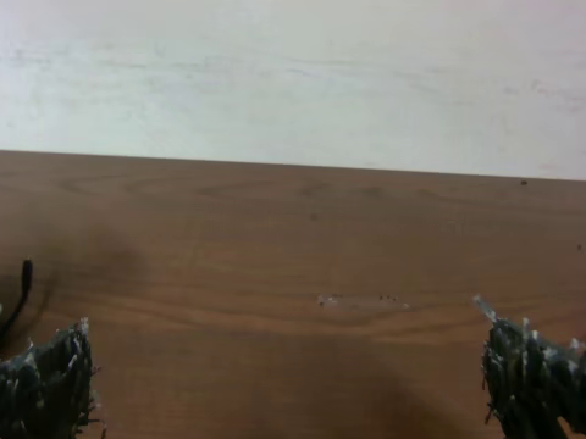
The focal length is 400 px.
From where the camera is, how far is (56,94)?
56.7cm

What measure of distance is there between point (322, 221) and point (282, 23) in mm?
267

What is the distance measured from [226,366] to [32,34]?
1.752 ft

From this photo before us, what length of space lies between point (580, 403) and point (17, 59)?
0.698 meters

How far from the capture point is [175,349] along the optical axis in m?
0.299

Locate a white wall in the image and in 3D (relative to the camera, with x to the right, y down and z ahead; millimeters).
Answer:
(283, 73), at (-13, -202, 547)

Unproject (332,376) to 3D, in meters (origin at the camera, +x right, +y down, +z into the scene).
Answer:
(0.029, 0.114, 0.288)

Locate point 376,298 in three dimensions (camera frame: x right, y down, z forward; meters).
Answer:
(0.076, 0.072, 0.365)

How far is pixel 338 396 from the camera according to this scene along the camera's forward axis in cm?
27.3

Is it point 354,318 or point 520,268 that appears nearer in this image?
point 354,318

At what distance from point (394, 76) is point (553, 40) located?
205 millimetres

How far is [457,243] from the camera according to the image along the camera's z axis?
450mm

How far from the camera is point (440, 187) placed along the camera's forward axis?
22.70 inches

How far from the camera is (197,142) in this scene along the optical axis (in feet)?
1.961

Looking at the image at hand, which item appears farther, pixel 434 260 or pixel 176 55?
pixel 176 55

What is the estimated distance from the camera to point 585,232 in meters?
0.489

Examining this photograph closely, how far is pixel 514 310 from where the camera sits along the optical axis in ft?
1.186

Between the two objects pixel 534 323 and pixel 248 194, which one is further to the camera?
pixel 248 194
